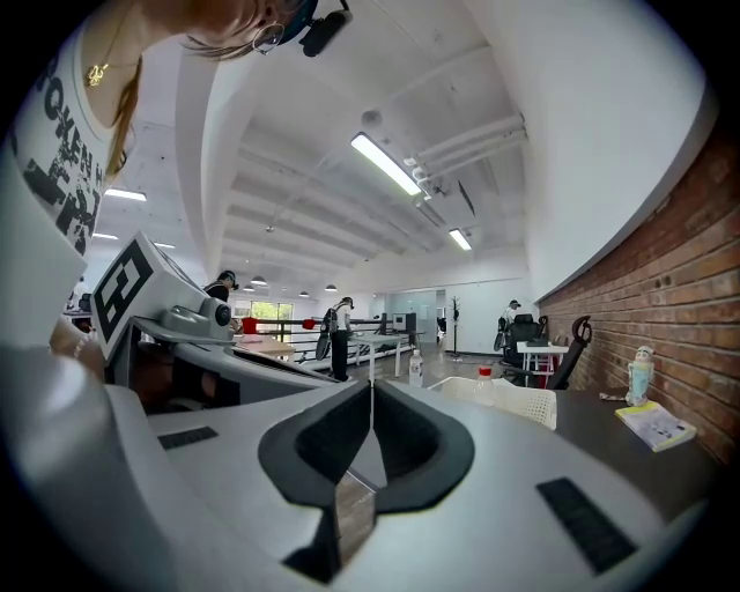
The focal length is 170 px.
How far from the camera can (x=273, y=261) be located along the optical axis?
222.97 inches

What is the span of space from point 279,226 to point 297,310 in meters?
2.868

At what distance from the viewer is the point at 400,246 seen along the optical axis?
6082 millimetres

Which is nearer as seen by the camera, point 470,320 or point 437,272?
point 470,320

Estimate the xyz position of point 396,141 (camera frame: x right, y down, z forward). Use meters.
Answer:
(0.295, -1.902, 1.747)

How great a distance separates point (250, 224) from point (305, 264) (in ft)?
7.974

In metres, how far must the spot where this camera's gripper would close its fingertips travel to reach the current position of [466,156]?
2.390

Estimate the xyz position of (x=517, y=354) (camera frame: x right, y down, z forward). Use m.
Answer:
(2.414, 0.995, 2.327)

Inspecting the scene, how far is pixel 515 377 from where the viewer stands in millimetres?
2292

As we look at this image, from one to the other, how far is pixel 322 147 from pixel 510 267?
5187mm

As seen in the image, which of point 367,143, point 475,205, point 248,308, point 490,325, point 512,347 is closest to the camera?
point 367,143

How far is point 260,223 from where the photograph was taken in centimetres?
397.9

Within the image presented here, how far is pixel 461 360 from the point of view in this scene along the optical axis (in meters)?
4.225

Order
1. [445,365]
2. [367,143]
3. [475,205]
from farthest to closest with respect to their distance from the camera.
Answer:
[445,365]
[475,205]
[367,143]

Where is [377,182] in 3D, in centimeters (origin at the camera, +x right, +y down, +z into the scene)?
(9.5, -203.7, 283.4)

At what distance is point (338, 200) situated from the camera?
3294 mm

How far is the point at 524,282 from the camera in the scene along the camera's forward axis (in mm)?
3796

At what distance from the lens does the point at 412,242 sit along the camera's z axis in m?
5.189

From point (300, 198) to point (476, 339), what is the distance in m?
5.878

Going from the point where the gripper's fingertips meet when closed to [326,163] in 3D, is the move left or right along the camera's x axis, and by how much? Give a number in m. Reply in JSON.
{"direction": "left", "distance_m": 0.720}

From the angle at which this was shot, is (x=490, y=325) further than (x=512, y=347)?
Yes

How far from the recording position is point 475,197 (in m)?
2.701

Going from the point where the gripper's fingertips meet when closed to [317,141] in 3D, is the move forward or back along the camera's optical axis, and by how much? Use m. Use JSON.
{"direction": "forward", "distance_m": 1.806}

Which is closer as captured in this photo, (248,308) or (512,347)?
(512,347)

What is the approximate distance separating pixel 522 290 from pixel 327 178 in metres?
5.288

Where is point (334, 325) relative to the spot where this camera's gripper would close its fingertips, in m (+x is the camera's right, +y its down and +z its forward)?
(-0.581, 0.431, 2.568)

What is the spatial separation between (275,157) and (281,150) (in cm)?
18.7
